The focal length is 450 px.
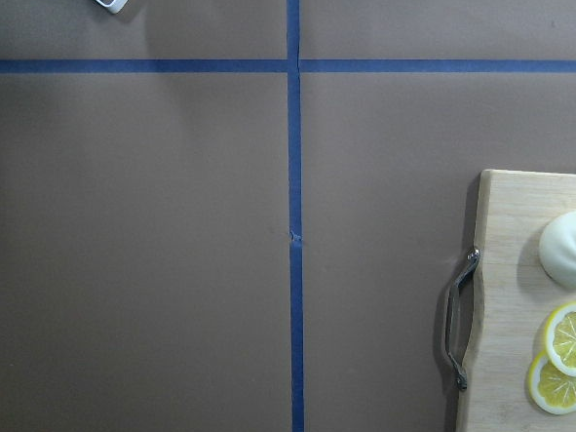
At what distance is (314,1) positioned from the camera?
34.9 centimetres

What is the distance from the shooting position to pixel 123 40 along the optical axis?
0.347 meters

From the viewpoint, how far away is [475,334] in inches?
14.41

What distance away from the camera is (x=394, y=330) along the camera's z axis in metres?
0.372

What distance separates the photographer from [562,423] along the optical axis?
369mm

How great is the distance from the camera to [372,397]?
0.376 meters

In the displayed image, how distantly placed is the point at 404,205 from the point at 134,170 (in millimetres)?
215

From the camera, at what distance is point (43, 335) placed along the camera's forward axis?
1.196ft

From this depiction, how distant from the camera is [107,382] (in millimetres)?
369

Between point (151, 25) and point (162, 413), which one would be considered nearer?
point (151, 25)

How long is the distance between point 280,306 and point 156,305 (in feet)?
0.325

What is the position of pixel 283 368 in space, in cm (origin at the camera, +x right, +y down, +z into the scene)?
(-0.4, 12.4, 37.2)

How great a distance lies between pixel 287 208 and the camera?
0.362 m

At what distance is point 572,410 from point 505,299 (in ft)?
0.354

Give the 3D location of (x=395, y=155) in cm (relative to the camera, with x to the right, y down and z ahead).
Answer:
(8.6, -4.8, 36.0)

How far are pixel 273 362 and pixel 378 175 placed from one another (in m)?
0.174

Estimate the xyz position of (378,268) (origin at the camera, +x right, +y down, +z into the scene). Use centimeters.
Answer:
(7.4, 4.3, 36.8)

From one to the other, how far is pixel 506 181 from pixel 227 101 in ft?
0.742

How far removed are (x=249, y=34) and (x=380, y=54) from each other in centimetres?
10.4
